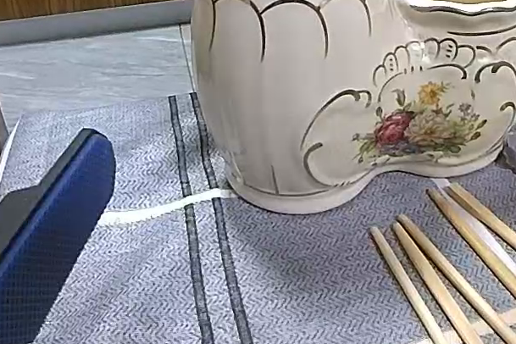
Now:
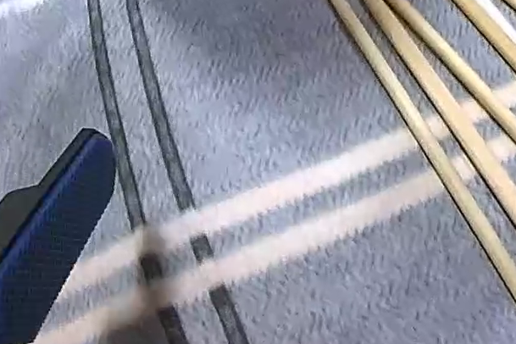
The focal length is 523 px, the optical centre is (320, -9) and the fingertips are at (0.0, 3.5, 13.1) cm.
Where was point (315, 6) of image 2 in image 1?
[366, 250]
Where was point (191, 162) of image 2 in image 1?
out of view
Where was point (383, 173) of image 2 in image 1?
out of view
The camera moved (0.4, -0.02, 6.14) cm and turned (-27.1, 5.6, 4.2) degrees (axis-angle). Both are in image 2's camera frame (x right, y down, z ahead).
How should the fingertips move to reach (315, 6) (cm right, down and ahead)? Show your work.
In image 1: (366, 250)
Lens distortion: too large to triangulate
Depth by eye ≈ 18.0 cm
Right of the camera = (x - centre x) × depth / focal length = (315 - 320) × 18.0 / 523 = -0.2 cm
Down from the camera = (y - centre y) × depth / focal length = (6 - (-9)) × 18.0 / 523 = 0.5 cm
Offset = (right, down, depth) - fingertips = (-0.2, 0.5, 18.0) - (0.0, 3.5, 13.1) = (-0.2, -3.0, 4.9) cm
Between the fingers? no
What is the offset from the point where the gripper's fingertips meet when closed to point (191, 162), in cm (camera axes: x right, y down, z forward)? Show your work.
In image 1: out of view, so can't triangulate
Depth by eye ≈ 13.9 cm
Right of the camera ≈ -3.6 cm
Down from the camera ≈ 4.8 cm
Offset = (right, down, depth) - fingertips = (-3.6, 4.8, 13.9) - (0.0, 3.5, 13.1) = (-3.6, 1.3, 0.8) cm
Between the fingers? maybe
